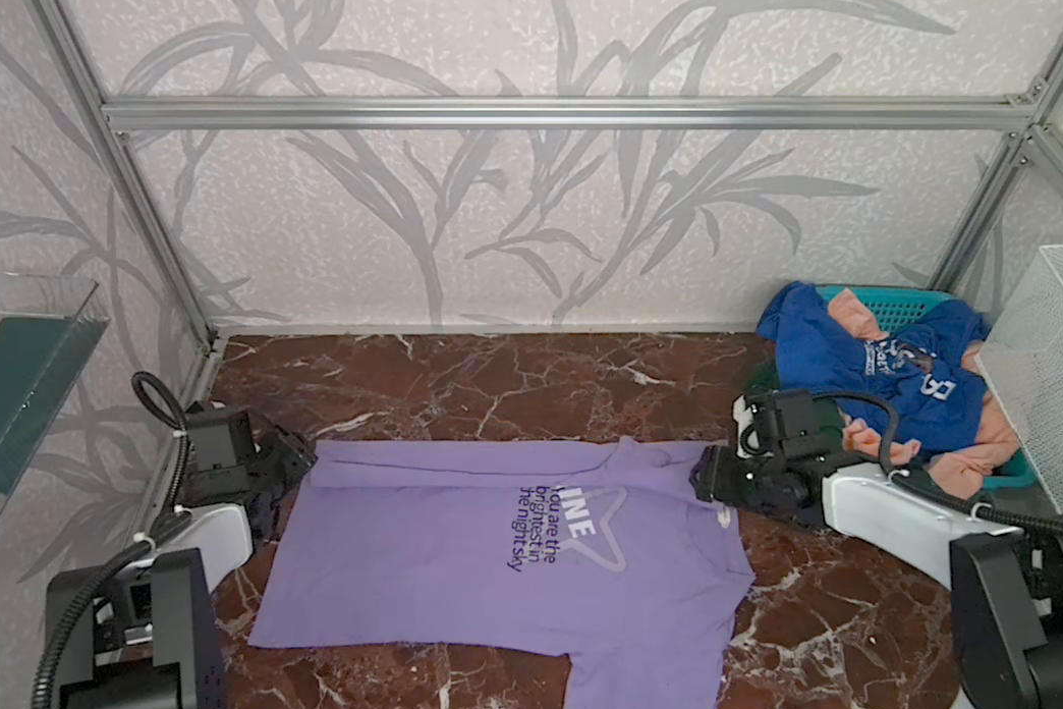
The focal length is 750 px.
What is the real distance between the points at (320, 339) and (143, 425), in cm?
30.0
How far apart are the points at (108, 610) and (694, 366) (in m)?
0.908
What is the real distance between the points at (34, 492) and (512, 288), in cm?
71.4
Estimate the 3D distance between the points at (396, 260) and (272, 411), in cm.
30.2
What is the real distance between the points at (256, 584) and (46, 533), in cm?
24.7
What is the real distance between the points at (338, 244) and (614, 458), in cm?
53.4
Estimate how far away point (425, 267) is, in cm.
119.1
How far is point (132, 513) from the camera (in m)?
1.078
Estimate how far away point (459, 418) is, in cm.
113.3
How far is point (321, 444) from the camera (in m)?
1.084
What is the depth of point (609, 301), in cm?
124.3
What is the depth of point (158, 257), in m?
1.115
